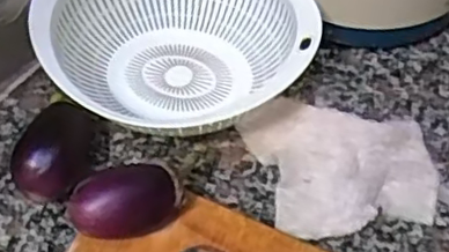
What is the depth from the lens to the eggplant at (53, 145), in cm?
66.3
